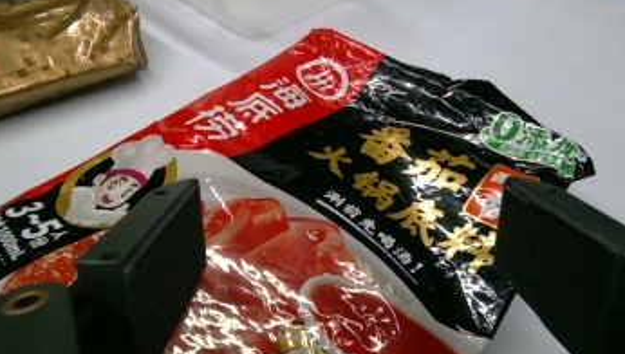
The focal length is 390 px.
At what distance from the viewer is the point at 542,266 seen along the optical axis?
0.08 metres

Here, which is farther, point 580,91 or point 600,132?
point 580,91

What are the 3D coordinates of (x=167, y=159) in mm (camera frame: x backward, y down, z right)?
(-135, -6, -50)

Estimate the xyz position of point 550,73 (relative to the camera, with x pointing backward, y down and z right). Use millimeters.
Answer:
(-251, -68, 155)

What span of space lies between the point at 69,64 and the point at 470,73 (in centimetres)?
22.9

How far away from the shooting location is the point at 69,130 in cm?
19.5

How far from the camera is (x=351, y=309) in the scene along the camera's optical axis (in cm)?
11.1

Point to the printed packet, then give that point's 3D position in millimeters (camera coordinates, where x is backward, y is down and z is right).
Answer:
[338, 190], at (-142, 5, 10)

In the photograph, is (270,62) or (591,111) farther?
(591,111)

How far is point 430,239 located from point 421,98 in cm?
7.2

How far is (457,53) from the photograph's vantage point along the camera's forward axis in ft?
0.86

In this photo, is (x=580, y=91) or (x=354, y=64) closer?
(x=354, y=64)

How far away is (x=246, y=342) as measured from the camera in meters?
0.10

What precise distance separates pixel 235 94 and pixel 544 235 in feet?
0.42

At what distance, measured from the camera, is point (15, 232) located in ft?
0.37

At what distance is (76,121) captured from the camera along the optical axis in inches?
7.84

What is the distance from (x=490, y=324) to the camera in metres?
0.12

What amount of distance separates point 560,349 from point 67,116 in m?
0.24
